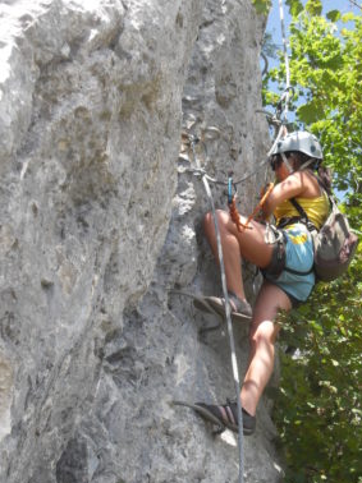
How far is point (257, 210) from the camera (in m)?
4.514
